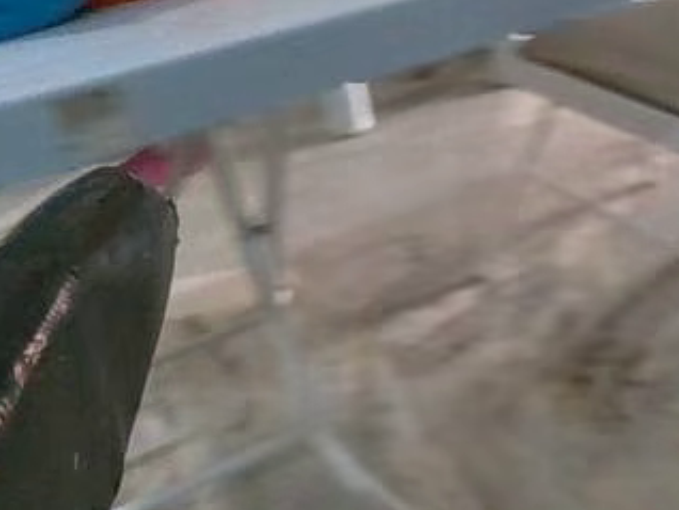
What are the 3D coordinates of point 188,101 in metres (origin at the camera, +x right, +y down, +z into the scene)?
(-0.075, -0.077, 0.431)

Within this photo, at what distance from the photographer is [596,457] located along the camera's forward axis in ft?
3.344

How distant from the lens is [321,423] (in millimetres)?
1114

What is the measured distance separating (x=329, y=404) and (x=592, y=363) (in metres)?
0.349

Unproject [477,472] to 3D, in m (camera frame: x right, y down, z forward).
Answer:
(0.162, 0.253, 1.026)

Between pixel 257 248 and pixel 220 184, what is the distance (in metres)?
0.076

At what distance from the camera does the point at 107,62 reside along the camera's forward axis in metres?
0.420

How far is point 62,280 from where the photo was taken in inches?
2.84

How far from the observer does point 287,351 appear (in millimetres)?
955

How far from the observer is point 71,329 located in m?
0.070

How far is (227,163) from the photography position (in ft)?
2.961

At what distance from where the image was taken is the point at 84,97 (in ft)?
1.342

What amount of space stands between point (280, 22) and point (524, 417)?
0.759 metres

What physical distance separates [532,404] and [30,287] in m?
1.075

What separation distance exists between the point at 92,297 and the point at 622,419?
1069 millimetres

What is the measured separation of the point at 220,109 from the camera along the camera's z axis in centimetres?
44.0

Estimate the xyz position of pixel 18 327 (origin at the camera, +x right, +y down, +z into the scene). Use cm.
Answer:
(-2.4, 0.5, 6.7)
